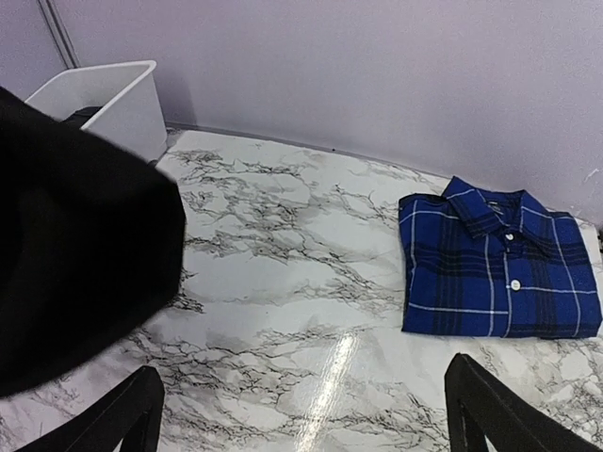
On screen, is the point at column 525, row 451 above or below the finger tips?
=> The point at column 525, row 451 appears below the finger tips in the picture.
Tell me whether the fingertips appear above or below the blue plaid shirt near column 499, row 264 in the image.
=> In the image, the fingertips are below the blue plaid shirt near column 499, row 264.
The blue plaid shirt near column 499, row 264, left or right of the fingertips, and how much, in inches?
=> 9.9 in to the right to line up with the blue plaid shirt near column 499, row 264.
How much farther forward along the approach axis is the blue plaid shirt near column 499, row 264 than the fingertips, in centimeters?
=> The blue plaid shirt near column 499, row 264: 22.1 cm.
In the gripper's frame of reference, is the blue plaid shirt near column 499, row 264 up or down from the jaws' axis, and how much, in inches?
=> The gripper's vertical error to the blue plaid shirt near column 499, row 264, expressed in its own frame, is 4.2 in down.
